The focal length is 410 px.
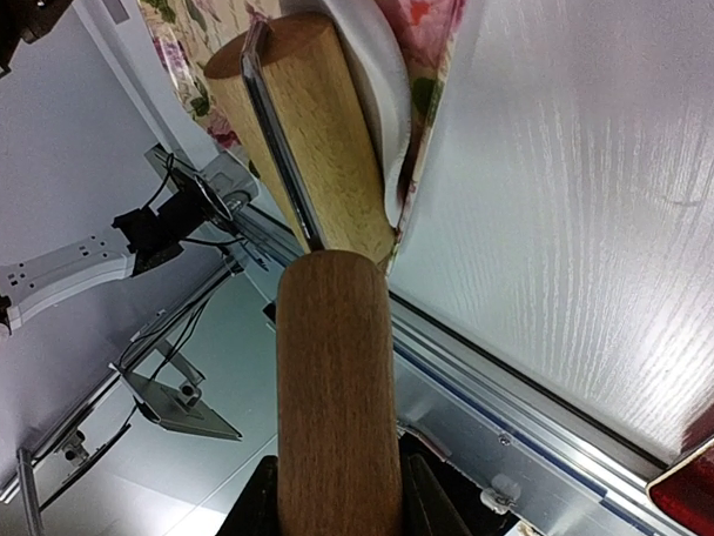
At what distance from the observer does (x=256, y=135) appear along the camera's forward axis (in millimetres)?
116

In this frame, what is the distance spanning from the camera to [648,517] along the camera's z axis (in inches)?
6.68

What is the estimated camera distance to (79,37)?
481 millimetres

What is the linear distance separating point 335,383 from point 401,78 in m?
0.09

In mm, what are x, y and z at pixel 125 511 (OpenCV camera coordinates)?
(-988, 1043, 1318)

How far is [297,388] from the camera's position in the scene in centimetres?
8.4

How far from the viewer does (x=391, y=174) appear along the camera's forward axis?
0.463ft

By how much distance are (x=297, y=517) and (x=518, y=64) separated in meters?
0.11

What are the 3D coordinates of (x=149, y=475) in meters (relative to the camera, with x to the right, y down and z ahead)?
(-0.835, 0.839, 1.344)

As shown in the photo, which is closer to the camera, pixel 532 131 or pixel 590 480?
pixel 532 131

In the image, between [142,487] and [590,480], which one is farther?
[142,487]

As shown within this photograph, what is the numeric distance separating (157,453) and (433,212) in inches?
62.59

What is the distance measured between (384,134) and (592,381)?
0.14 meters

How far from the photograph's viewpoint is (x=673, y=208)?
0.246 feet

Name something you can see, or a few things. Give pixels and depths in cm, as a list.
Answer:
- aluminium rail (537,396): 20.2 cm
- wooden rolling pin (320,114): 11.3 cm

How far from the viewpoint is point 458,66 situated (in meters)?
0.10

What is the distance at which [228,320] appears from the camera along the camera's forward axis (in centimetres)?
106.7
